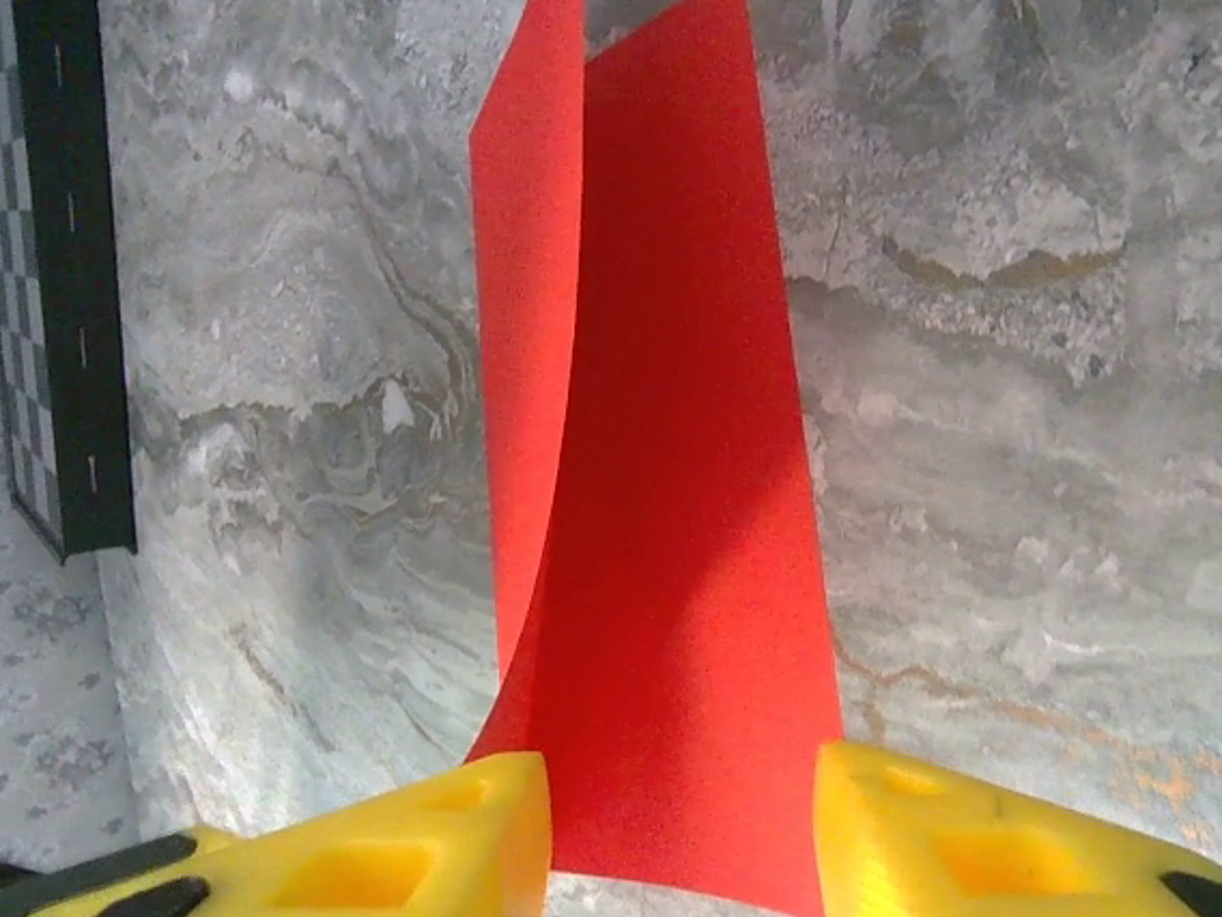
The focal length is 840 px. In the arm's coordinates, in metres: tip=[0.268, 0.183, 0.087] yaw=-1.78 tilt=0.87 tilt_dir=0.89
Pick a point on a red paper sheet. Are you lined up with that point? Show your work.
Red paper sheet: pixel (668, 657)
Spot straight below the gripper: (989, 645)
Offset right in the image ≈ -0.071 m
Offset up in the image ≈ -0.015 m
Image right, in the arm's axes = (cos(yaw), sin(yaw)) = (cos(-1.78), sin(-1.78)) = (-0.208, -0.978)
Image up, in the arm's axes = (-sin(yaw), cos(yaw)) = (0.978, -0.208)
Move = offset right · image right + offset up · image up = -0.071 · (-0.208, -0.978) + (-0.015) · (0.978, -0.208) = (0.000, 0.073) m
Target = tip + move = (0.268, 0.183) + (0.000, 0.073) = (0.268, 0.256) m
Distance to move = √(0.000² + 0.073²) = 0.073 m
Lined up (within 0.02 m)? 0.073 ≥ 0.02, so no
